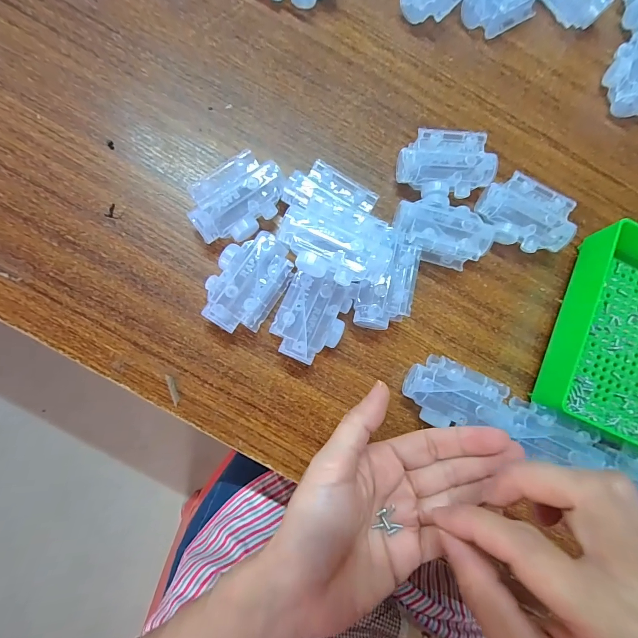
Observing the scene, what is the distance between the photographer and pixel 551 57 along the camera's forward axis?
29.9cm

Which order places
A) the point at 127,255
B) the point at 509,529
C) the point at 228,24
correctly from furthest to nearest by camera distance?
the point at 228,24
the point at 127,255
the point at 509,529

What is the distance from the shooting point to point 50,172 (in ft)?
0.783

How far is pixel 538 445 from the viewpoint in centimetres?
22.9

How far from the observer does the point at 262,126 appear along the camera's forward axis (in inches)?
10.28

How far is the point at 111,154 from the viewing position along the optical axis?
0.246m

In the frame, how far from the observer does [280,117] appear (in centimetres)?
26.5

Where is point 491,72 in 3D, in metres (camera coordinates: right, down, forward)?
(0.147, -0.209, 0.290)

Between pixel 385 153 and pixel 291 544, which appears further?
pixel 385 153

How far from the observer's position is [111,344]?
0.231 meters

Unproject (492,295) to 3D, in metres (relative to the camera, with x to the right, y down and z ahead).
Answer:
(0.137, -0.018, 0.269)

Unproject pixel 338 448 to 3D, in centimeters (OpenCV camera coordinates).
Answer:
(1.0, 7.0, 18.6)

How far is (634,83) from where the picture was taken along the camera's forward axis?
0.915 feet

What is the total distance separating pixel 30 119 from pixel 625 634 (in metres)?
0.419

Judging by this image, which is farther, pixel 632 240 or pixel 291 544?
pixel 632 240

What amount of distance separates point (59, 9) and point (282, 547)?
395 mm

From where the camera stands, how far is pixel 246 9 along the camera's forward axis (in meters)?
0.272

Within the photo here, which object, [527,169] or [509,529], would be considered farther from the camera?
[527,169]

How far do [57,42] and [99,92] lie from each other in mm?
47

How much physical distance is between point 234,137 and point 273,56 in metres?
0.078

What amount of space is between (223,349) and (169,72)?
0.702ft

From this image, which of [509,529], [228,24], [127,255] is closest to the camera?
[509,529]

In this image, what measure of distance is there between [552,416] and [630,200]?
0.207m
